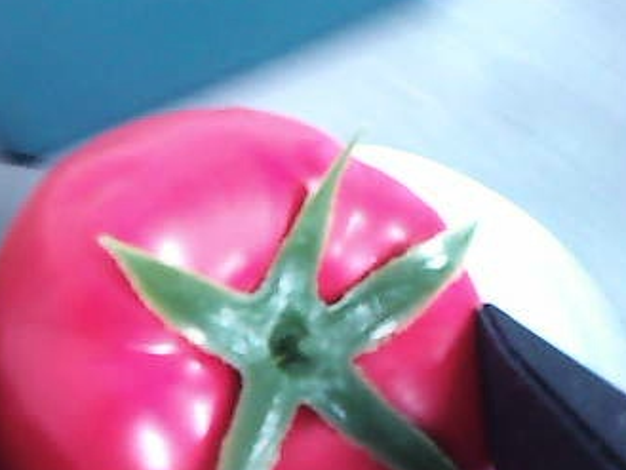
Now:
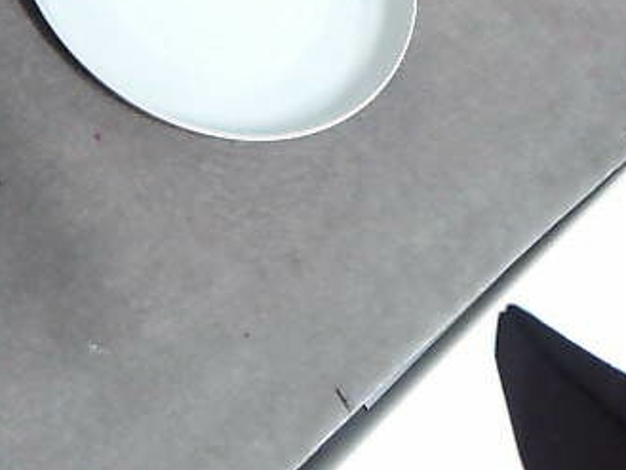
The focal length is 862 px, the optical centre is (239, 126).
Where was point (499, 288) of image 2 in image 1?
out of view
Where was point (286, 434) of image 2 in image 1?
out of view
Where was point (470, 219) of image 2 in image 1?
out of view
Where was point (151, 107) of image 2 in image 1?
out of view
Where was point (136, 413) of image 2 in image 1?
out of view
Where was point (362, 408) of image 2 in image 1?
out of view
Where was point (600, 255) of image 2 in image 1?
out of view
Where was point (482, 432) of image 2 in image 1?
out of view
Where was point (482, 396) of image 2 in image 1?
out of view
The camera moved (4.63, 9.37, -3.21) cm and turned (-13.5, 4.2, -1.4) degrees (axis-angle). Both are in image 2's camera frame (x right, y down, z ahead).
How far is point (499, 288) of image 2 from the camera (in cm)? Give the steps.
Match in image 1: out of view, so can't triangulate
Depth by eye ≈ 38.8 cm
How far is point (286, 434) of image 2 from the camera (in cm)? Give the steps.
Match in image 1: out of view, so can't triangulate
Depth by eye ≈ 33.0 cm
